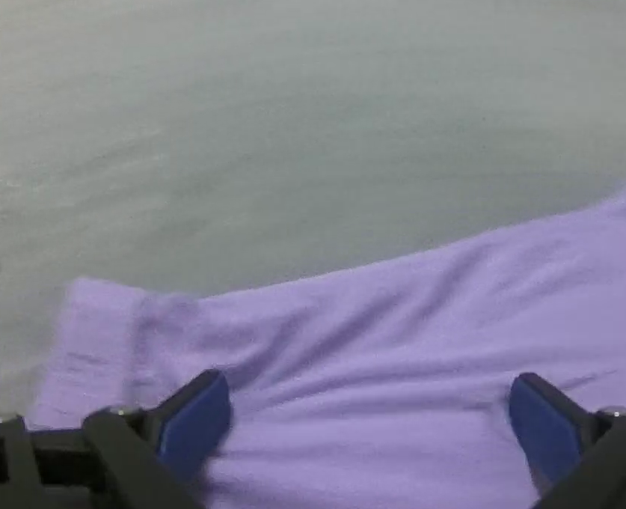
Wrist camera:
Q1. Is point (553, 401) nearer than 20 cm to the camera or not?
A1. yes

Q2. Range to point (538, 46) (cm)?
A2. Roughly 46.4 cm from the viewpoint.

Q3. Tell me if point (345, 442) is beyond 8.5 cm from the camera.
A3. yes

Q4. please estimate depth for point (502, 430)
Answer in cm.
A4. 14.0 cm.

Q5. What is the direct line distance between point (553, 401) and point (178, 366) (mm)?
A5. 102 mm or so.

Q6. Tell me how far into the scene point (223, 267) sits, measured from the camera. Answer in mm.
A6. Estimated at 214 mm.

